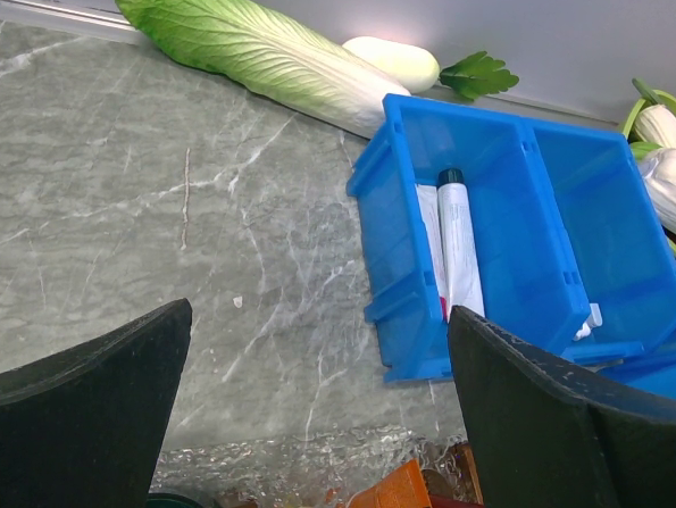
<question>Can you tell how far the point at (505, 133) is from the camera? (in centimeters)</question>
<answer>44.5</answer>
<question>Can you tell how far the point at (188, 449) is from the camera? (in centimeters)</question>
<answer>33.1</answer>
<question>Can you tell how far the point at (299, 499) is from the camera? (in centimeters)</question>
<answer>34.4</answer>
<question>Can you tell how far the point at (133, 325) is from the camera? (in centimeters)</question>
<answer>11.7</answer>
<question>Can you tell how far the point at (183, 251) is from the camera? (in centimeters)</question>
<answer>38.8</answer>
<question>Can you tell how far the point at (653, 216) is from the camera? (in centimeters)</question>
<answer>45.7</answer>
